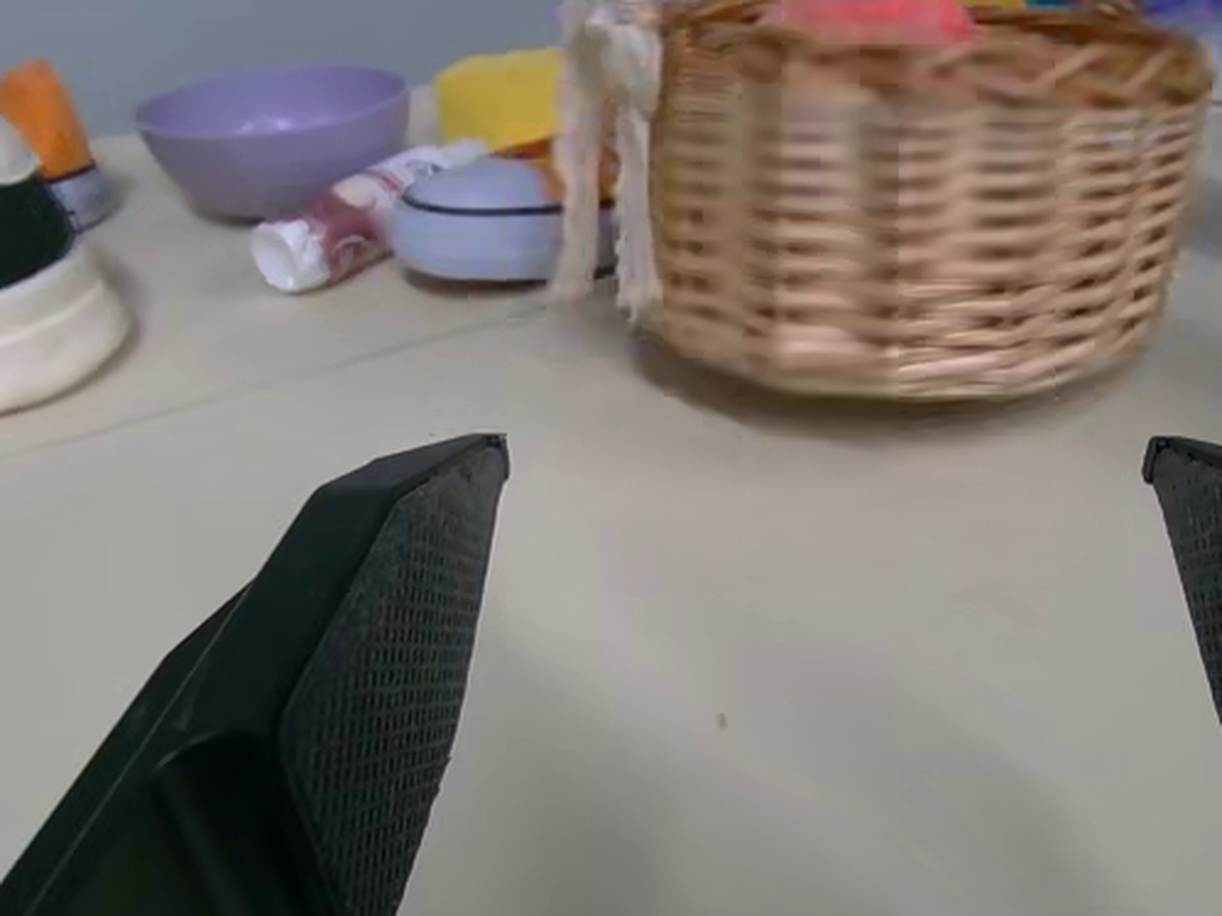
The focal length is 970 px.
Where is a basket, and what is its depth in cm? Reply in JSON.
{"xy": [912, 177], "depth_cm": 23.4}
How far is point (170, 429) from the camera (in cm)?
32.6
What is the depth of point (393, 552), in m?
0.073
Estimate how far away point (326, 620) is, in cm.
6.3
